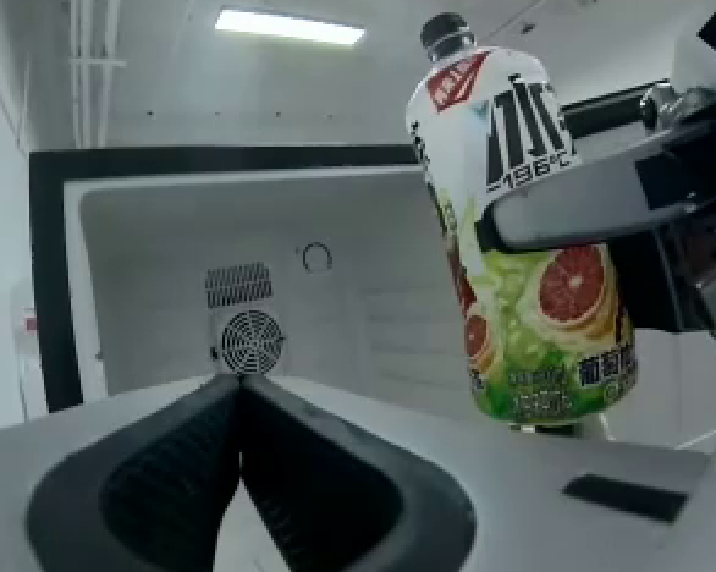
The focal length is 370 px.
1. Given the spot at pixel column 475, row 194 and the spot at pixel column 204, row 35, return the one farther from the camera.
the spot at pixel column 204, row 35
2. I'd like to know the distance between the spot at pixel column 497, row 311 and the bottle located at column 529, row 260.
~28 mm
3. Which of the spot at pixel column 37, row 392 and the bottle located at column 529, row 260 is at the front, depth-wise?
the bottle located at column 529, row 260
4. Which one's further back, the spot at pixel column 497, row 311 or the spot at pixel column 172, row 35?
the spot at pixel column 172, row 35
5. What distance is the spot at pixel column 504, row 209 from the camera at?
~159 mm
